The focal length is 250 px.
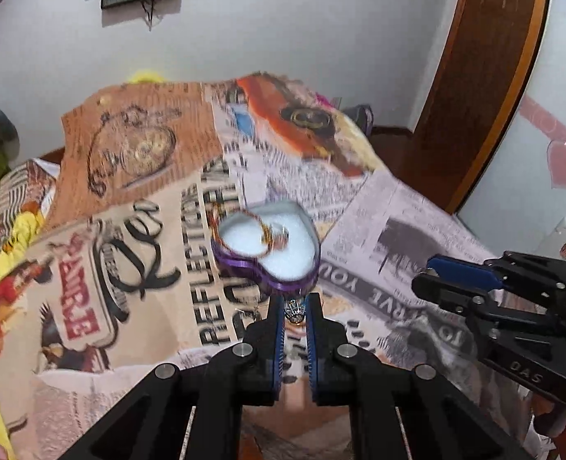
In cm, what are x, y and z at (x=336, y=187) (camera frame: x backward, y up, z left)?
(-33.8, 5.9, -7.2)

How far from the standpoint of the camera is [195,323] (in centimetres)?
18.4

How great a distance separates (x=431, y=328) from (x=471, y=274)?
75 millimetres

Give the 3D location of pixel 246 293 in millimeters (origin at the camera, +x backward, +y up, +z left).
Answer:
(-220, -56, 33)

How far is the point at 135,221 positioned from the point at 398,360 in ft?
1.049

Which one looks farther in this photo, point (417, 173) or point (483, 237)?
point (417, 173)

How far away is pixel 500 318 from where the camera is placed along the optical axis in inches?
3.56

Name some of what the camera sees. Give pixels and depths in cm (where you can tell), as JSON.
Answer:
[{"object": "purple heart-shaped box", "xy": [273, 277], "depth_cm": 20.2}, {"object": "small silver jewel", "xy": [295, 311]}]

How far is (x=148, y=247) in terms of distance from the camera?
0.857 ft

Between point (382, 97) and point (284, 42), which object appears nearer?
point (284, 42)

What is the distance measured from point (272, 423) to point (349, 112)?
168.4cm

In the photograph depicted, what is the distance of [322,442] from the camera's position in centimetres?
11.9

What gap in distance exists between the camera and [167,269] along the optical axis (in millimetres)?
223

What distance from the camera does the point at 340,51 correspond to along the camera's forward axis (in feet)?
4.249

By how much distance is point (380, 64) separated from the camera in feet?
4.715

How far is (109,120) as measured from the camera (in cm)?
43.7

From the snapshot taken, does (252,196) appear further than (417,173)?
No

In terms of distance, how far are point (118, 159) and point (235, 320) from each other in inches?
17.63
